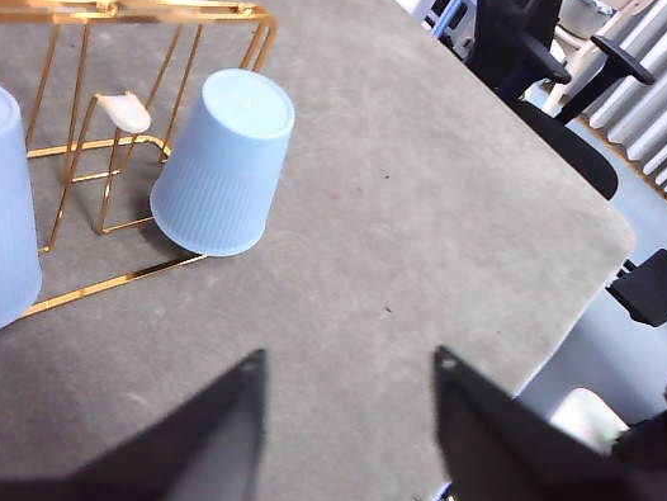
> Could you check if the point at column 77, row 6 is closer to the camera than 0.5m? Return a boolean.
true
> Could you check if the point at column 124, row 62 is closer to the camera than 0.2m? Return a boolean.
false
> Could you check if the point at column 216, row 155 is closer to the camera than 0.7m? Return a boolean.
true
